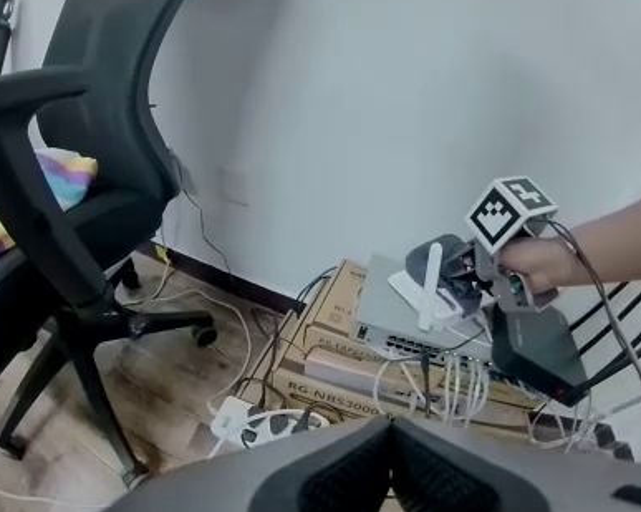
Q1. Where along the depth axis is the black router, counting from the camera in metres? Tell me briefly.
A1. Maybe 0.258 meters.

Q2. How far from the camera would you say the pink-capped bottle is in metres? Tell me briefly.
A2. I can't answer that: there isn't a pink-capped bottle in the photo.

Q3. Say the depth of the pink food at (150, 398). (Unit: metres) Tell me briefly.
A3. No pink food in view, so I can't say.

